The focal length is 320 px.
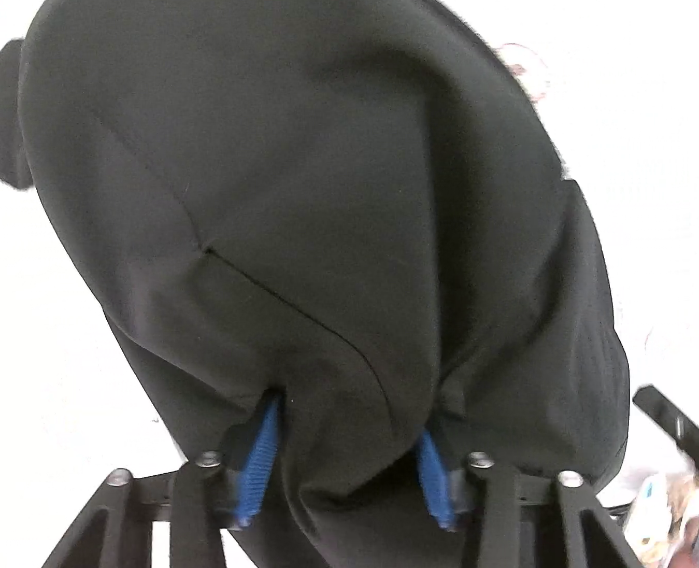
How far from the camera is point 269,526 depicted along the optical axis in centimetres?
6.2

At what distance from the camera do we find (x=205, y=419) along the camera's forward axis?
69mm

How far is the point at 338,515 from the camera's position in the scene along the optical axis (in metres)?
0.061

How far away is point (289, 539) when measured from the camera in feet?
0.205

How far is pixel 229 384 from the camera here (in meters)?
0.065

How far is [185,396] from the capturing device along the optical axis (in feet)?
0.228

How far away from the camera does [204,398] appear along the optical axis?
2.76 inches

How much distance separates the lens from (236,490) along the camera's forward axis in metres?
0.040
